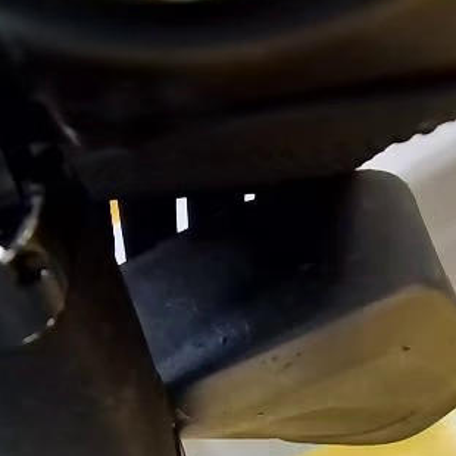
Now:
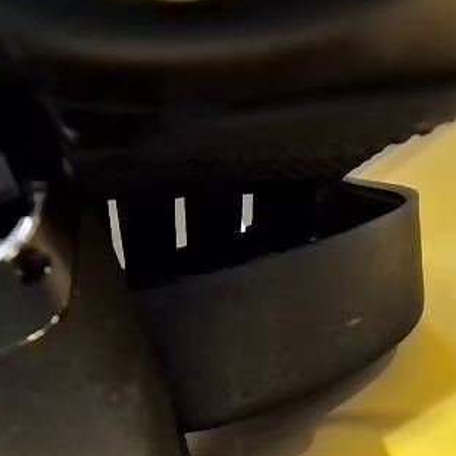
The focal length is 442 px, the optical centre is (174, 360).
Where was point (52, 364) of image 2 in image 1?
on the gripper
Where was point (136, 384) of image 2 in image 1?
on the gripper
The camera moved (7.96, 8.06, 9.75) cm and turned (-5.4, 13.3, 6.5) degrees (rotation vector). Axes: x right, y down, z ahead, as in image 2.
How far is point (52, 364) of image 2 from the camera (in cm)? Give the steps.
In image 1: it moves with the camera, so can't triangulate
Depth ≈ 5.6 cm
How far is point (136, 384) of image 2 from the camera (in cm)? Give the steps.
In image 1: it moves with the camera, so can't triangulate
Depth ≈ 6.5 cm
